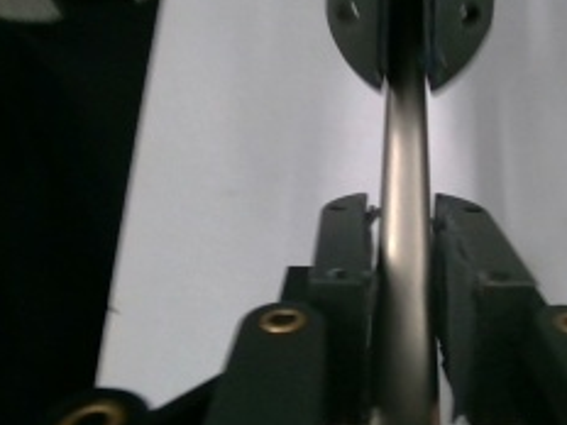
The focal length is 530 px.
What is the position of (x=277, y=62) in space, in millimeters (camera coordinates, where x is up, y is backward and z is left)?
(50, -176, 2)

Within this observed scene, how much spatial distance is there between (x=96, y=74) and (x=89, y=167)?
52mm

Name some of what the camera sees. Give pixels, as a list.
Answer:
- slim metal utensil (404,150)

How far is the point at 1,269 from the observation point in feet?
0.69

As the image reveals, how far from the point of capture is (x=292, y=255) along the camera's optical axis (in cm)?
15.2

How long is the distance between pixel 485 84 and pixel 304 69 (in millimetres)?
58

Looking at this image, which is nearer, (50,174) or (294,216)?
(294,216)

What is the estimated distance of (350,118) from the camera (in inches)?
6.42

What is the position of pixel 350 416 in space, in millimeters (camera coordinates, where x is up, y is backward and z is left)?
(-28, -72, -9)

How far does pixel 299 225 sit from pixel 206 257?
2.8cm

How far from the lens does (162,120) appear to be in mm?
177

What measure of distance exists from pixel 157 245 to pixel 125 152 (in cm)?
8.5

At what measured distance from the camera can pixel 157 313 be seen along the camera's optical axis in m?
0.15

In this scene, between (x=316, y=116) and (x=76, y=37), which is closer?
(x=316, y=116)

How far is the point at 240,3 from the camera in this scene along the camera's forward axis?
18.7cm

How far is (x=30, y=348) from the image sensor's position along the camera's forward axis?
206 millimetres

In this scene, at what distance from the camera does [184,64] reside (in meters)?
0.18

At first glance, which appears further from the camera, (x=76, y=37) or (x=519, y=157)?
(x=76, y=37)
